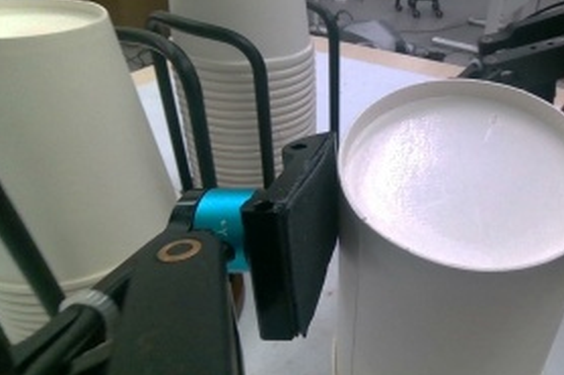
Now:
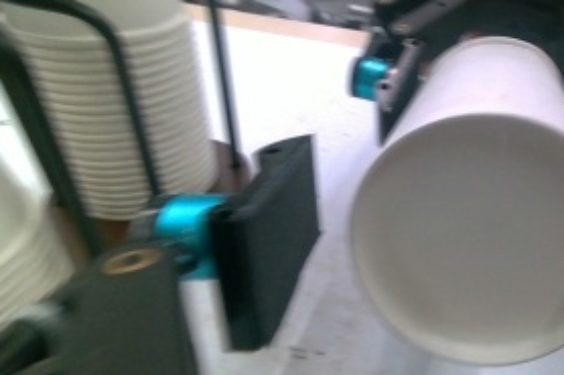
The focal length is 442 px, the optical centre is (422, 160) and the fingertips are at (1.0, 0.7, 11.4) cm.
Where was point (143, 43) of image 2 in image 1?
[276, 69]
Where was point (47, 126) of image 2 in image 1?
[206, 136]
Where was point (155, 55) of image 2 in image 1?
[284, 80]
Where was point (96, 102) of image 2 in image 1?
[237, 117]
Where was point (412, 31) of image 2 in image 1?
[505, 68]
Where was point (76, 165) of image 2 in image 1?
[213, 171]
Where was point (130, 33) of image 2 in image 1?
[268, 60]
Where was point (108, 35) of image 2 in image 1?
[253, 61]
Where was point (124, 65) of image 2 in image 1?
[263, 88]
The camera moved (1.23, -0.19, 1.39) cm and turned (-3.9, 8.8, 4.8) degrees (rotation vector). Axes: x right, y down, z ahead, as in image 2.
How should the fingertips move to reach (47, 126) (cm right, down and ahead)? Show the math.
In image 1: (206, 136)
Lens distortion: small
Corrected for the turn = (206, 136) rotated by (3.9, -8.8, -4.8) degrees = (110, 125)
Shift in x = 110 − 47 = 63 px
Pixels from centre = 110 − 422 = -312 px
Depth = (focal length × move right − pixels from centre × move ahead) / shift = (442 × 1.23 − (-312) × 1.39) / 63 = (543.66 − (-433.68)) / 63 = 977.34 / 63 = 15.5 cm
Right of the camera = (x − centre x) × depth / focal length = (47 − 422) × 15.5 / 442 = -13.2 cm
Down from the camera = (y − centre y) × depth / focal length = (126 − 160) × 15.5 / 442 = -1.2 cm
Offset = (right, down, depth) − fingertips = (-13.2, -1.2, 15.5) − (1.0, 0.7, 11.4) = (-14.2, -1.9, 4.1) cm
If I closed now, would that point be between the fingertips? no
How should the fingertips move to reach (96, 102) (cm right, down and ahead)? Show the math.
In image 1: (237, 117)
Lens distortion: small
Corrected for the turn = (237, 117) rotated by (3.9, -8.8, -4.8) degrees = (144, 102)
Shift in x = 144 − 96 = 48 px
Pixels from centre = 144 − 422 = -278 px
Depth = (focal length × move right − pixels from centre × move ahead) / shift = (442 × 1.23 − (-278) × 1.39) / 48 = (543.66 − (-386.42)) / 48 = 930.08 / 48 = 19.4 cm
Right of the camera ≈ -14.5 cm
Down from the camera ≈ -2.6 cm
Offset = (right, down, depth) − fingertips = (-14.5, -2.6, 19.4) − (1.0, 0.7, 11.4) = (-15.5, -3.3, 8.0) cm
If I closed now, would that point be between the fingertips? no
